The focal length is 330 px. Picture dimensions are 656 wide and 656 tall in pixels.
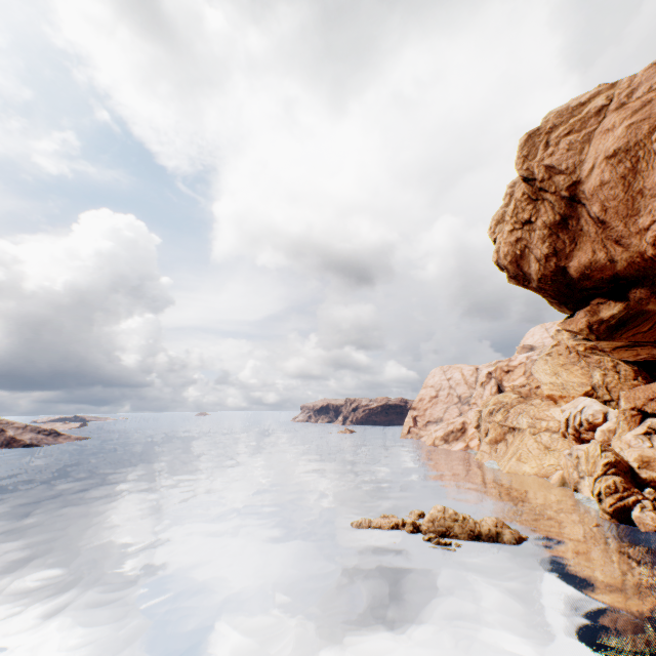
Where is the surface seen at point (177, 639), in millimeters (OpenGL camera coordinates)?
(-8956, -18554, -19562)

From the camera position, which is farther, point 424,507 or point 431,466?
point 431,466

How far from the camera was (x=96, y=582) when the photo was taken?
84.4 feet

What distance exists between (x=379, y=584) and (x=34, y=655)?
21.6 m

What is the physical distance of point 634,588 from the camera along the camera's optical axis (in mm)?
24172

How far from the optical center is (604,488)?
37.6m

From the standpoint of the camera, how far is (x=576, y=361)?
2559 inches

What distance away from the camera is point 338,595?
939 inches

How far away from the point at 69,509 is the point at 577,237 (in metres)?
62.3

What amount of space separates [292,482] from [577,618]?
43.0 meters

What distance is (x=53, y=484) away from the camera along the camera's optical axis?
188ft

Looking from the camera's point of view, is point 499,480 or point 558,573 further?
point 499,480

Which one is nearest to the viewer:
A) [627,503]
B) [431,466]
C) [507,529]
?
[507,529]

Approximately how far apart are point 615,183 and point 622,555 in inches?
1282

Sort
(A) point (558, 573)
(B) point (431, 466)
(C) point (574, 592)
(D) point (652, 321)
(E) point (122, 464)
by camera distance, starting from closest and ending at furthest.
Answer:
(D) point (652, 321), (C) point (574, 592), (A) point (558, 573), (B) point (431, 466), (E) point (122, 464)

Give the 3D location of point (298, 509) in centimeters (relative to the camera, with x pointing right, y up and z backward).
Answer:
(-379, -2361, -4256)

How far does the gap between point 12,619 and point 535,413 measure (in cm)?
8217

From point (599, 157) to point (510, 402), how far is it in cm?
7244

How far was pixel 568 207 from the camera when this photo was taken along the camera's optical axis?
2027 centimetres

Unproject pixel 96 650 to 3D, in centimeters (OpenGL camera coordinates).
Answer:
(-1321, -1843, -1875)

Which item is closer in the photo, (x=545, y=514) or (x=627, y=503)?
(x=627, y=503)

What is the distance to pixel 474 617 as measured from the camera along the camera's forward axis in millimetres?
21234

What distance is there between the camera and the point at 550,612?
21656mm
